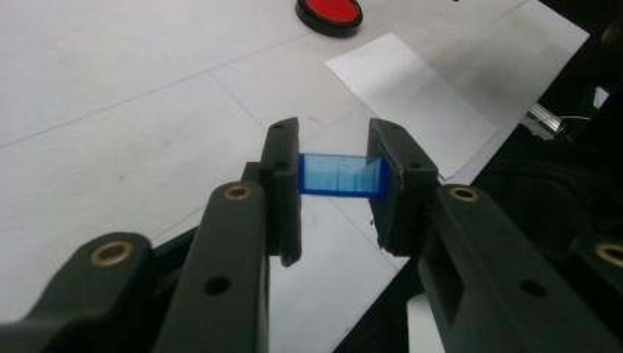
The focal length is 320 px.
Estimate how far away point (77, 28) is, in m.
0.23
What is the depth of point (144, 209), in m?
0.18
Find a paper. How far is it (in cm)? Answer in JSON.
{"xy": [381, 69], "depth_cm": 30.4}
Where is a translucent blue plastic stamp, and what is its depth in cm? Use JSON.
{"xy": [335, 175], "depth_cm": 10.1}
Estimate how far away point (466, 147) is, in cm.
28.1
